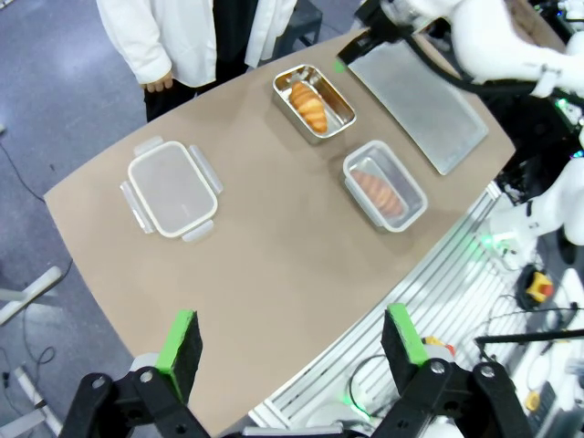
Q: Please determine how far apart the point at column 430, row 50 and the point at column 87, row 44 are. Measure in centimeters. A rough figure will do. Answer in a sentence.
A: The actual distance between the point at column 430, row 50 and the point at column 87, row 44 is close to 203cm.
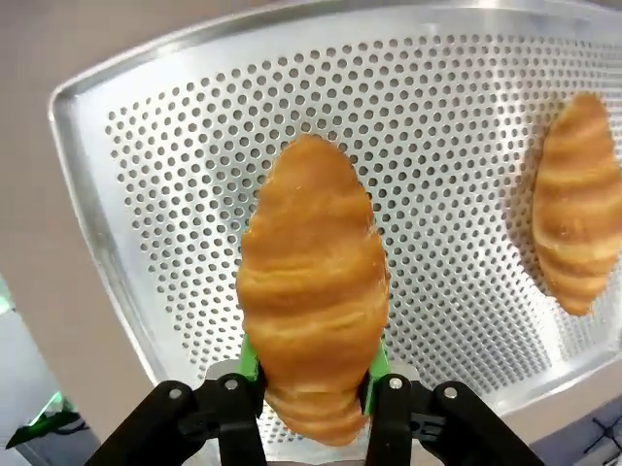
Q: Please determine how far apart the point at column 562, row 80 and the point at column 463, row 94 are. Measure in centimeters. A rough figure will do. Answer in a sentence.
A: The actual distance between the point at column 562, row 80 and the point at column 463, row 94 is close to 8cm.
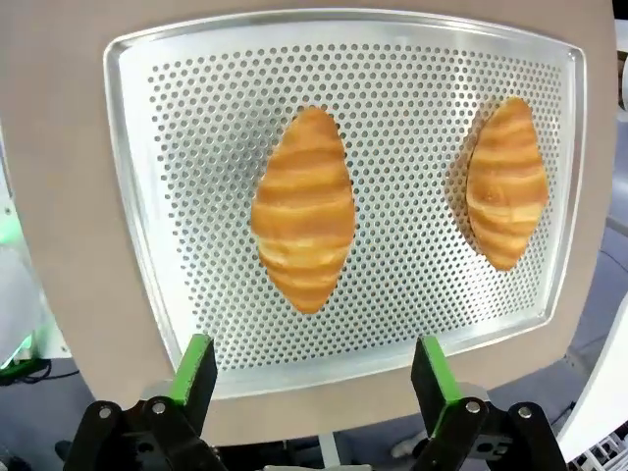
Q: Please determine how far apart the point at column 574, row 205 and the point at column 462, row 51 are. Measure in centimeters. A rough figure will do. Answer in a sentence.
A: The actual distance between the point at column 574, row 205 and the point at column 462, row 51 is close to 20cm.
